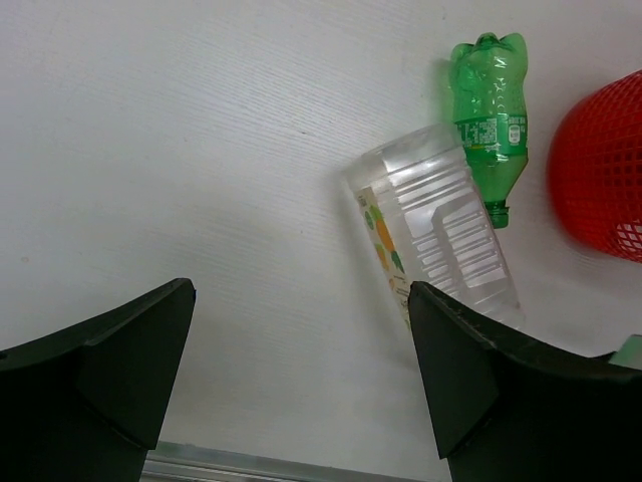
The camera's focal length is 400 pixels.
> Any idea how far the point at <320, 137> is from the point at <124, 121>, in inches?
6 inches.
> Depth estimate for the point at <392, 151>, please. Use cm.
30 centimetres.
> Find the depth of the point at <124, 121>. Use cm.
31 centimetres.
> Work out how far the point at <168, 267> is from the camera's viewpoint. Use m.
0.33 metres.
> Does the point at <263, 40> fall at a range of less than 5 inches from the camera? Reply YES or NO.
NO.
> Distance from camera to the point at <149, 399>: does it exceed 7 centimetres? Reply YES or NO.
YES.
